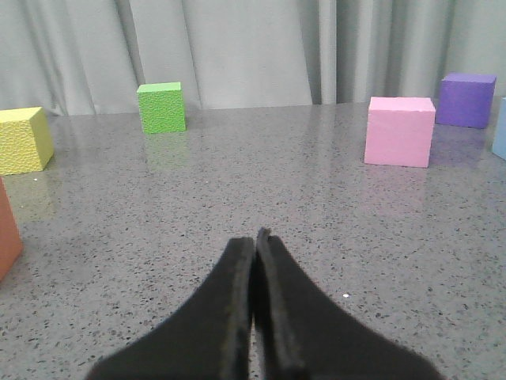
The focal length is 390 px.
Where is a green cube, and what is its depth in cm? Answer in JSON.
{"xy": [160, 99], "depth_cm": 54.1}
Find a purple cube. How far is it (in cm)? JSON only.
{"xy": [466, 94], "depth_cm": 50.9}
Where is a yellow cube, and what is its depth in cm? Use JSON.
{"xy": [27, 150], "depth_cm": 42.9}
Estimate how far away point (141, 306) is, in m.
0.231
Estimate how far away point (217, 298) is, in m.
0.081
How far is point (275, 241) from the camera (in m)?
0.116
